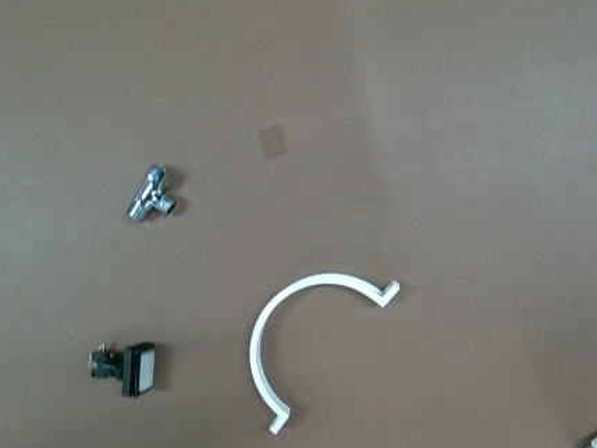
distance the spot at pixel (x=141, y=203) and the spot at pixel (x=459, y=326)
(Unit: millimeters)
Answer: 347 millimetres
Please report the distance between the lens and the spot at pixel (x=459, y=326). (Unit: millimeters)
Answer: 542 millimetres
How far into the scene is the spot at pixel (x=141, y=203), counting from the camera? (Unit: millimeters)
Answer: 558 millimetres
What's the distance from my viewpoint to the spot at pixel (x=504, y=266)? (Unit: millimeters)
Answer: 538 millimetres
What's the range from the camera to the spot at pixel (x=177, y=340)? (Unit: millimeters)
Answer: 567 millimetres
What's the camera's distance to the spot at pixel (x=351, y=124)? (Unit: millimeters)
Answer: 552 millimetres
